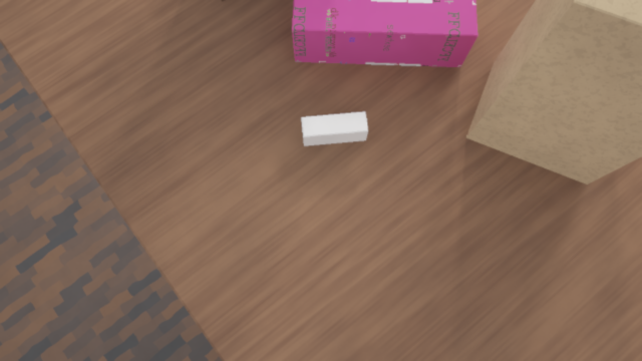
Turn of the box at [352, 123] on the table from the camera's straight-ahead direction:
84 degrees
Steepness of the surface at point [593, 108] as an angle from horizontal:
90 degrees
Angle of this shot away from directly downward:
16 degrees
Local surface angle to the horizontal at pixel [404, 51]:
90 degrees
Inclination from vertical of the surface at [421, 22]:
90 degrees
